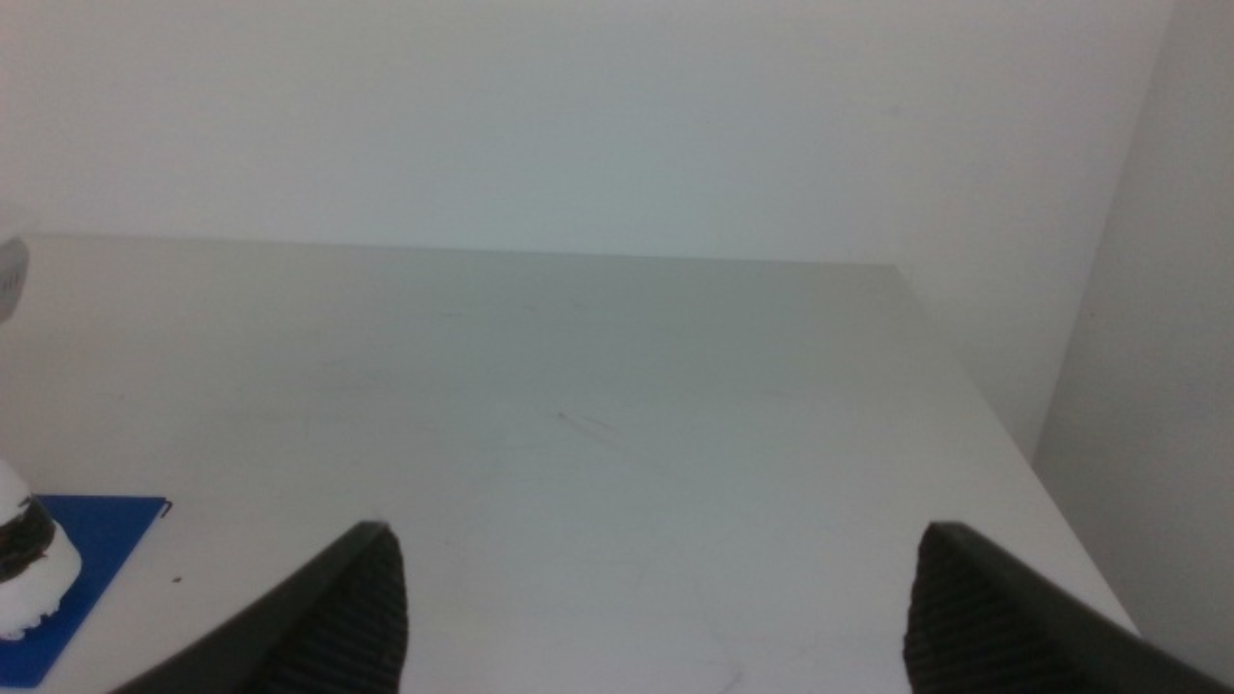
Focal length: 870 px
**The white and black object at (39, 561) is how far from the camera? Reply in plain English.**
The depth at the white and black object at (39, 561) is 31.0 cm.

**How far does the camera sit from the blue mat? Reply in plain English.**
From the viewpoint of this photo, the blue mat is 36.4 cm away.

